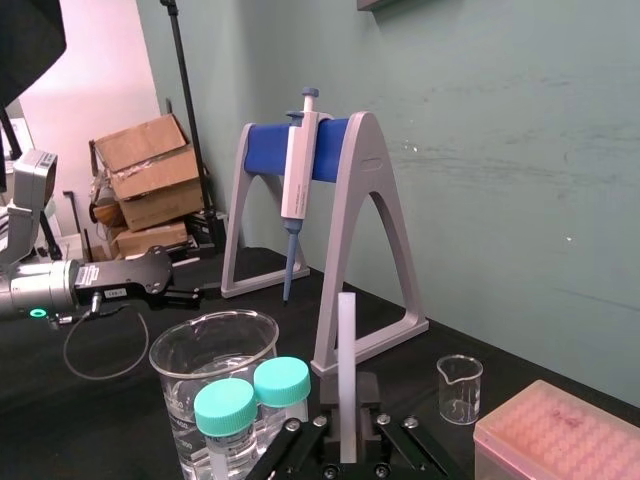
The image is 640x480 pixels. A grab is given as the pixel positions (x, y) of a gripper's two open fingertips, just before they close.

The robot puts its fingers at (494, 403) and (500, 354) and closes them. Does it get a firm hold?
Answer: No

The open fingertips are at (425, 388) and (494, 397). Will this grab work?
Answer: Yes

